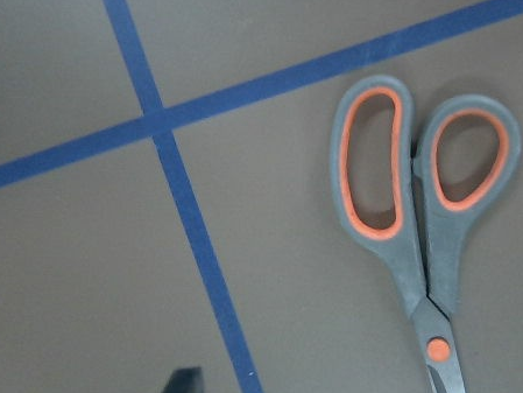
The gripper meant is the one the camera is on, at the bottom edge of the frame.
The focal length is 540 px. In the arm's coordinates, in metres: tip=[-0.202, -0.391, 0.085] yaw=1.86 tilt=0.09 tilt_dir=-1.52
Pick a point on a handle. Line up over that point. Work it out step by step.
Handle: pixel (394, 243)
Where the gripper would land: (370, 296)
Error right in the image ≈ 0.011 m
Error up in the image ≈ 0.027 m
Image right, in the arm's axes = (cos(yaw), sin(yaw)) = (cos(1.86), sin(1.86)) = (-0.285, 0.958)
Image up, in the arm's axes = (-sin(yaw), cos(yaw)) = (-0.958, -0.285)
Move = error right × image right + error up × image up = 0.011 × (-0.285, 0.958) + 0.027 × (-0.958, -0.285) = (-0.029, 0.003) m
Target = tip + move = (-0.202, -0.391) + (-0.029, 0.003) = (-0.231, -0.388) m
Length of the move = √((-0.029)² + 0.003²) = 0.029 m
Lined up before moving (within 0.02 m)? 0.029 ≥ 0.02, so no
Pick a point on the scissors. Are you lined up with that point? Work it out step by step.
Scissors: pixel (428, 286)
Where the gripper would land: (370, 296)
Error right in the image ≈ 0.025 m
Error up in the image ≈ 0.007 m
Image right, in the arm's axes = (cos(yaw), sin(yaw)) = (cos(1.86), sin(1.86)) = (-0.285, 0.958)
Image up, in the arm's axes = (-sin(yaw), cos(yaw)) = (-0.958, -0.285)
Move = error right × image right + error up × image up = 0.025 × (-0.285, 0.958) + 0.007 × (-0.958, -0.285) = (-0.014, 0.022) m
Target = tip + move = (-0.202, -0.391) + (-0.014, 0.022) = (-0.216, -0.369) m
Length of the move = √((-0.014)² + 0.022²) = 0.026 m
Lined up (within 0.02 m)? 0.026 ≥ 0.02, so no
